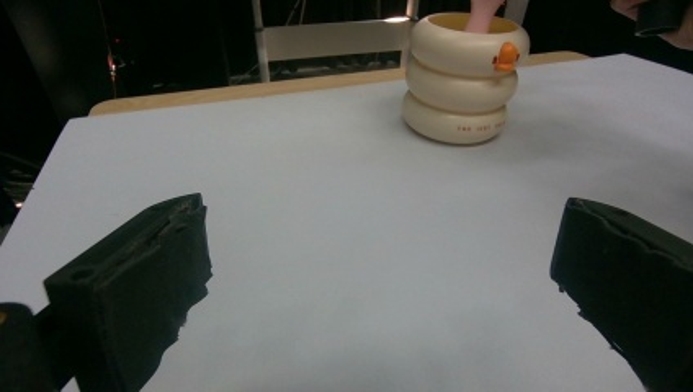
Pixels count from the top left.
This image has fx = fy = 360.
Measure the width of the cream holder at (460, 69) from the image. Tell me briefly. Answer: About 3.7in across.
